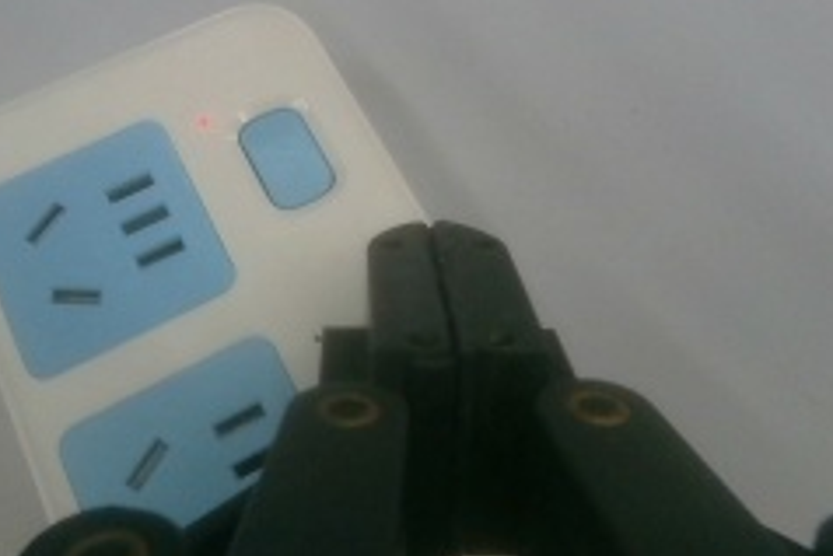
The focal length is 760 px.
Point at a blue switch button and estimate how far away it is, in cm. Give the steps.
Pixel: (292, 159)
Opposite edges: (255, 175), (317, 141)
Span in the image = √((317 − 255)² + (175 − 141)²) = 71 px
True span ≈ 1.2 cm
Distance from the camera = focal length × true span / span in the image = 760 × 1.2 / 71 = 12.8 cm
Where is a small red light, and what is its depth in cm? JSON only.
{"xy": [204, 127], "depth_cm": 12.9}
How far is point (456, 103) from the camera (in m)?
0.17
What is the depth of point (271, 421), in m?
0.11
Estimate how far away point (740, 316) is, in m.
0.15
